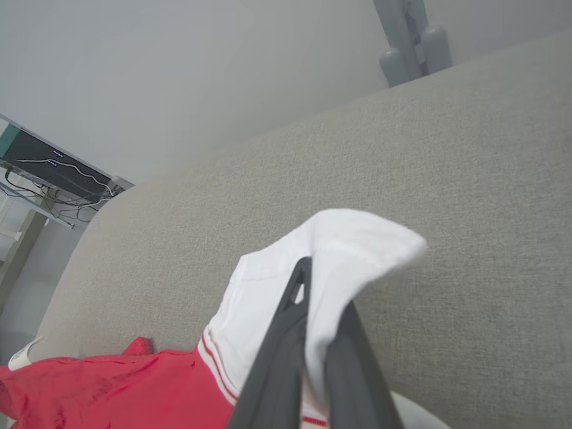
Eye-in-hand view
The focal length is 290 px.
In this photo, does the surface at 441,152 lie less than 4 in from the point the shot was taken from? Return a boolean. False
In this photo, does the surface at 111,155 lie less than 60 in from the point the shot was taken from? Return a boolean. True
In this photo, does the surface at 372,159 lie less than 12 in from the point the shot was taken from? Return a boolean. True
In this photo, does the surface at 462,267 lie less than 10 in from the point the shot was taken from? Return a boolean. True
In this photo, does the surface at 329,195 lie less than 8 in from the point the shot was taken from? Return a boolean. False
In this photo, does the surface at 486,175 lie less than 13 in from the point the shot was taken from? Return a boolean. True
